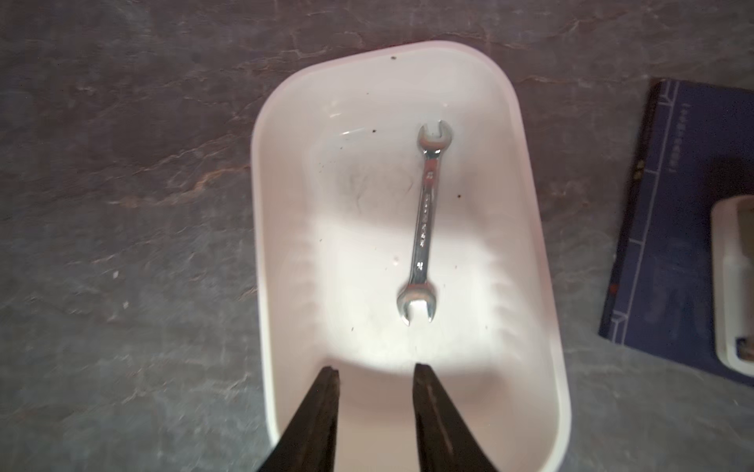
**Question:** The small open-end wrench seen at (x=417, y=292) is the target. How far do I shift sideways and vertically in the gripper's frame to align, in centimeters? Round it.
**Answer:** 3cm right / 4cm down

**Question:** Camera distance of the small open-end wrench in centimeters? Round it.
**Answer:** 21cm

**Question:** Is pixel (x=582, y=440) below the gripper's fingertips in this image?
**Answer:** yes

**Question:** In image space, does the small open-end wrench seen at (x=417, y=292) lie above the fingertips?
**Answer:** yes

